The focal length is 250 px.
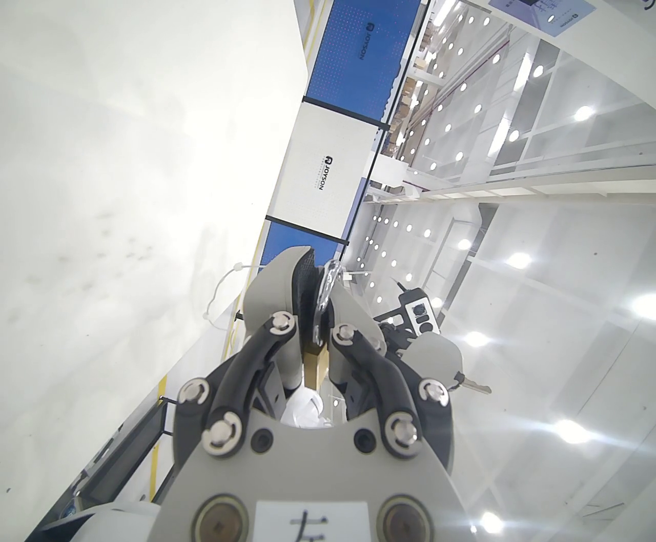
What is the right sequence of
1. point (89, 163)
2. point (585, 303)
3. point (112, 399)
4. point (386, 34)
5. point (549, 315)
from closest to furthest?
point (89, 163), point (112, 399), point (386, 34), point (585, 303), point (549, 315)

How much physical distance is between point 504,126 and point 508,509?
8047mm

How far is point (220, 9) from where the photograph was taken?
194 mm

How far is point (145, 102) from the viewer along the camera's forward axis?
16.4 cm

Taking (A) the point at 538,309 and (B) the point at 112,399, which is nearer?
(B) the point at 112,399

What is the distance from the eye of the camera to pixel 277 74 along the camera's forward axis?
37.5cm

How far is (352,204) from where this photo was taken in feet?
10.15

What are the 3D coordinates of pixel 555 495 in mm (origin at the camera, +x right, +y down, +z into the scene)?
(4150, 3916, 3697)

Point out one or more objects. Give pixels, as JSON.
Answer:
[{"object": "shackle", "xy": [324, 287]}]

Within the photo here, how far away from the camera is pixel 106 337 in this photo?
8.38 inches

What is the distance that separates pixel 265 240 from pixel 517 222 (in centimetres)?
517.1

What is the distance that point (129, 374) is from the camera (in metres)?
0.28

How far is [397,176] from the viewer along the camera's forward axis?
677.2 centimetres

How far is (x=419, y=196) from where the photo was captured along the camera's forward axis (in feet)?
23.96

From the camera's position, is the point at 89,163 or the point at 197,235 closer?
the point at 89,163

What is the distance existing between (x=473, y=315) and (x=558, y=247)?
2.12 meters

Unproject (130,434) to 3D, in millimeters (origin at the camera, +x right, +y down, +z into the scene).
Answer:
(-1336, 1159, 1635)

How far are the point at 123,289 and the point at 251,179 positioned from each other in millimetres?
303
